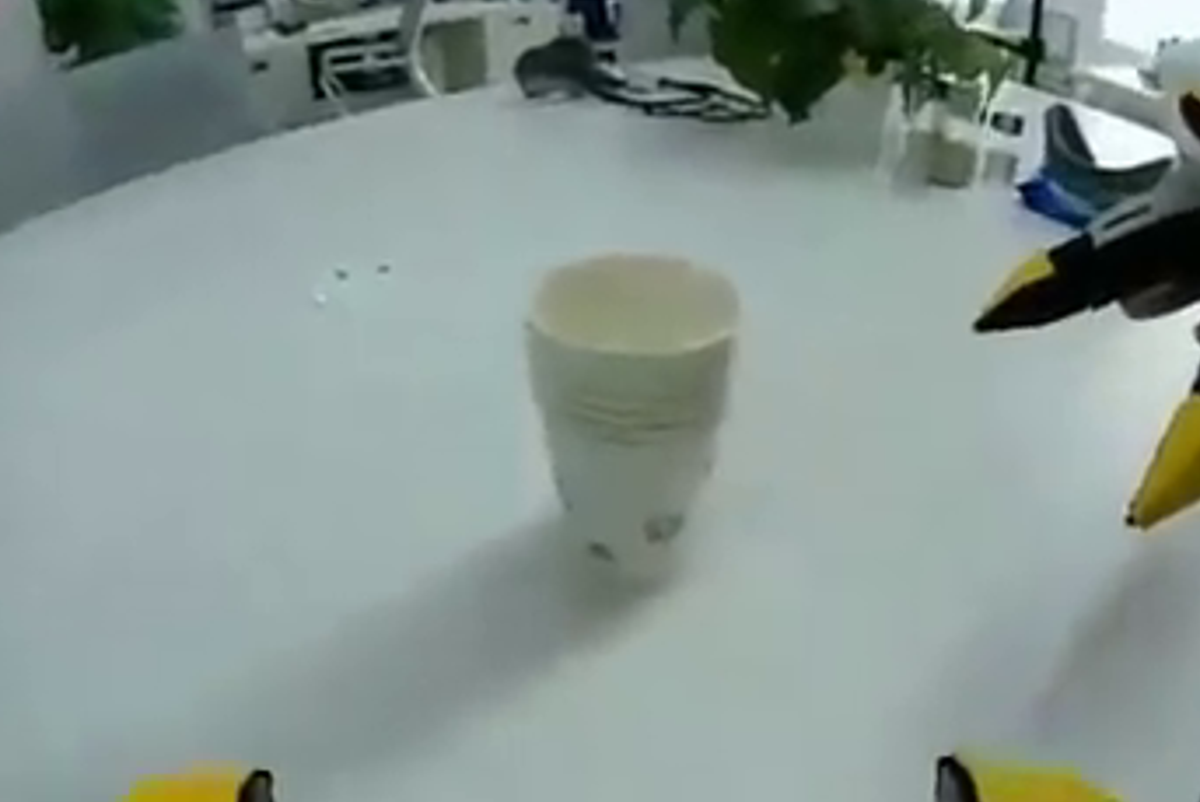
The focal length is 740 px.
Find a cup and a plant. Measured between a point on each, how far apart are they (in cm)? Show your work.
Cup: pixel (627, 393), depth ≈ 23.0 cm
Plant: pixel (806, 8), depth ≈ 66.3 cm
Offset across the image ≈ 47.8 cm
Depth offset = 66.3 - 23.0 = 43.3 cm
Straight-line distance = √(offset across the image² + depth offset²) = √(47.8² + 43.3²) = 64.5 cm
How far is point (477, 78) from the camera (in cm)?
283.6
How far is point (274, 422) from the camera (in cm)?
39.0
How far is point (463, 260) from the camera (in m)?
0.556
